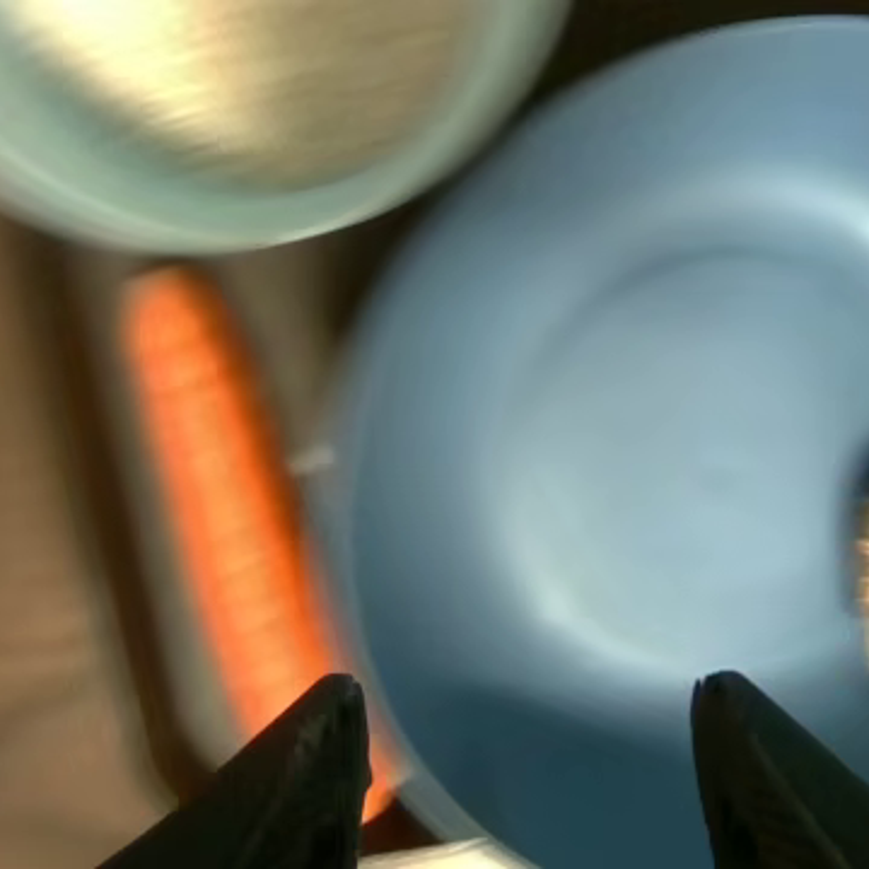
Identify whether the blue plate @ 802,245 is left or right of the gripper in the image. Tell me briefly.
The blue plate @ 802,245? right.
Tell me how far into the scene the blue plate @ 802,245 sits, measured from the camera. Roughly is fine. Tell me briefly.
20 cm.
